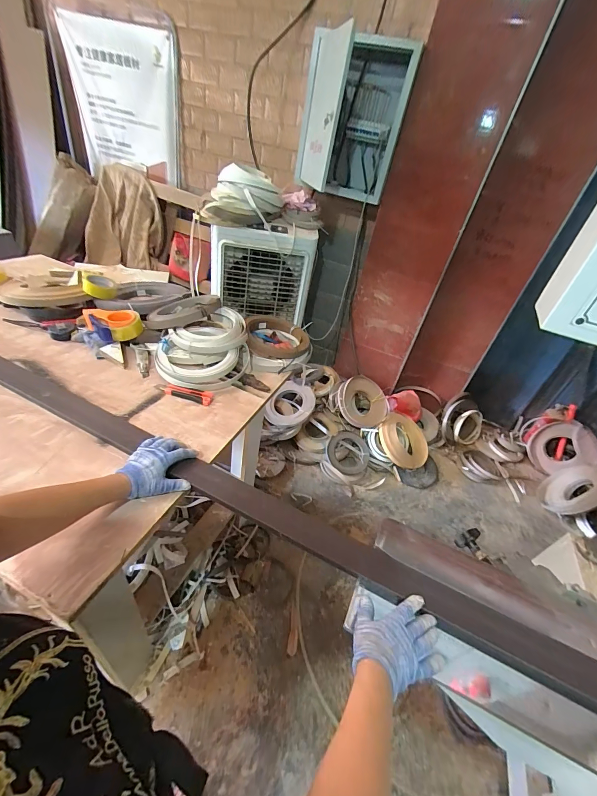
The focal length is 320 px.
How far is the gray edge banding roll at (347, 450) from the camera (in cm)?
172.5
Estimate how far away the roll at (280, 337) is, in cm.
101.9
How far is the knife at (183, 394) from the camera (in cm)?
78.5
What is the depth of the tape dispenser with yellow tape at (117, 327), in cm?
93.5
